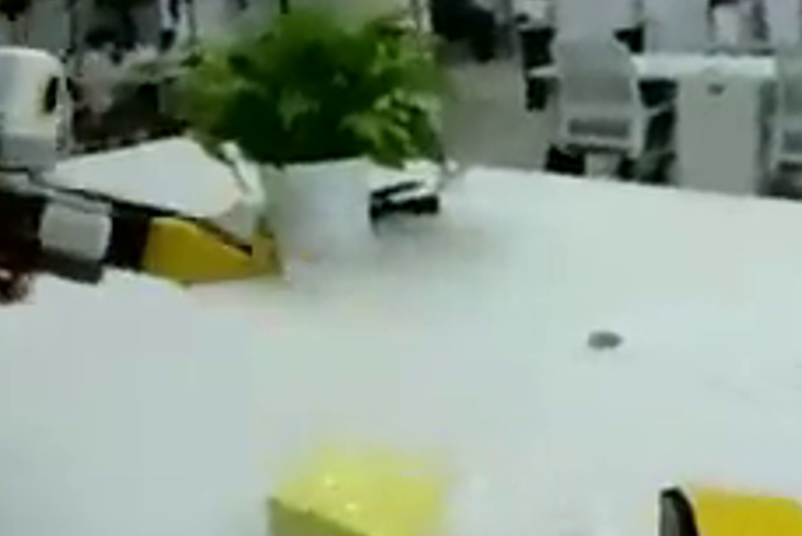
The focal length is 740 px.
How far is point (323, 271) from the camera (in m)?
0.923
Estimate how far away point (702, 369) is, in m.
0.559
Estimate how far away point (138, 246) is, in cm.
35.5
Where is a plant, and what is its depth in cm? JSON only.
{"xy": [302, 92], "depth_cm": 90.5}
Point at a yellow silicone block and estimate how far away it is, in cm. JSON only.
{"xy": [358, 513], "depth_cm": 38.3}
